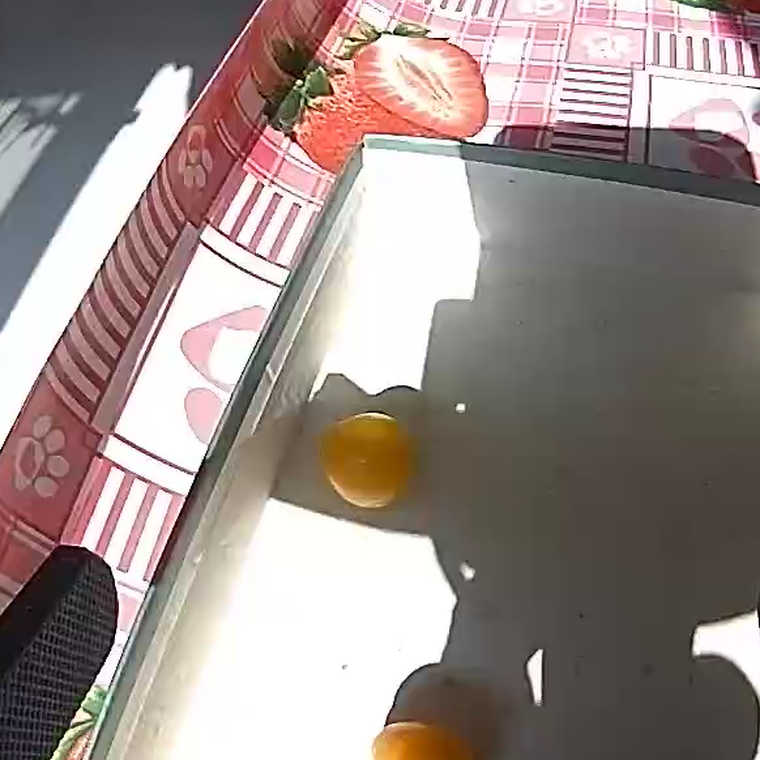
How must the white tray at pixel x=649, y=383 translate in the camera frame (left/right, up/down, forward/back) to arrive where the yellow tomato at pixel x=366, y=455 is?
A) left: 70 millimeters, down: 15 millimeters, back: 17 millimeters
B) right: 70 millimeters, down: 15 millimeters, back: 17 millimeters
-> A) left: 70 millimeters, down: 15 millimeters, back: 17 millimeters
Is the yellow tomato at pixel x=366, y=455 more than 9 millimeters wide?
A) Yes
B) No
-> A) Yes
